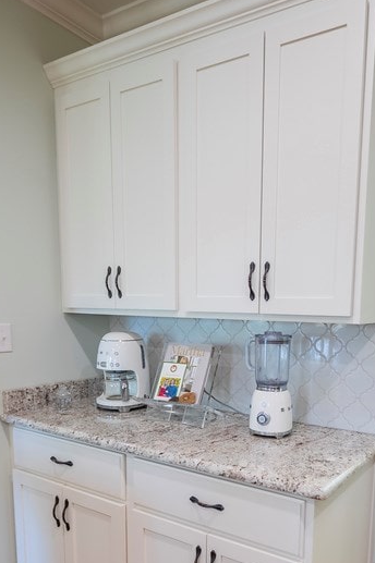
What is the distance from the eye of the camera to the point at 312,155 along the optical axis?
1.55 m

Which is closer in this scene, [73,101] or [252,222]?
[252,222]

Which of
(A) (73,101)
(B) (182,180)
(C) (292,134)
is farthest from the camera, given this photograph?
(A) (73,101)

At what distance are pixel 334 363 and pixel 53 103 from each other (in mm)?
1745

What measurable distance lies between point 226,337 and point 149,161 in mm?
784

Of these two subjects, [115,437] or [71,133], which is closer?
[115,437]

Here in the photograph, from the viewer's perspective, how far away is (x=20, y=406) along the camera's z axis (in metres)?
2.12

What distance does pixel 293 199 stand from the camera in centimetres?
158

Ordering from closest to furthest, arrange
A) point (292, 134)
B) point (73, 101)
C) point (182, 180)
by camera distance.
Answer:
point (292, 134)
point (182, 180)
point (73, 101)

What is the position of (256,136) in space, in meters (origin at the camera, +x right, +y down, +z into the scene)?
(0.25, -0.48, 1.68)

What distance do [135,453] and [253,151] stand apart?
1122mm

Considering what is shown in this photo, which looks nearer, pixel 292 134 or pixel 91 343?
pixel 292 134

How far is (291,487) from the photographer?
1130 millimetres

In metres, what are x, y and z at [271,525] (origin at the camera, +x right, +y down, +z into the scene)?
(0.24, 0.70, 1.18)

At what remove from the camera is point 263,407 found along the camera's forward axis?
158cm

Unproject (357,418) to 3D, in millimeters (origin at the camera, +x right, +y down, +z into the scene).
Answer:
(669, 539, 1658)

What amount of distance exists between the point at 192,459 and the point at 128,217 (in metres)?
1.09

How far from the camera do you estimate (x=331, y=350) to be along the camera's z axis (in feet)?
5.75

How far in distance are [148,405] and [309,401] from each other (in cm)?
75

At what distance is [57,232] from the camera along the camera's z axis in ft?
7.82

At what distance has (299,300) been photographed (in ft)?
5.03

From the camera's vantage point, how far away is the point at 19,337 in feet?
7.11

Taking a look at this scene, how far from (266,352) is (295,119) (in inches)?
33.9
